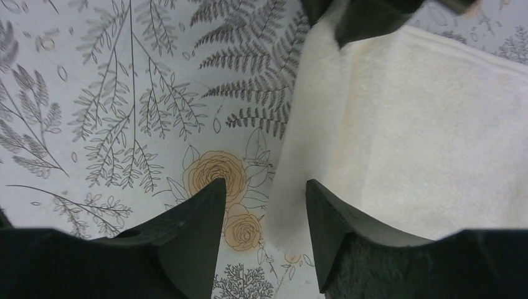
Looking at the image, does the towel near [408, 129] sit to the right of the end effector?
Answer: Yes
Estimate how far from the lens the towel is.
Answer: I'd estimate 19.7 cm.
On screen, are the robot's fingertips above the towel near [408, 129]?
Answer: No.
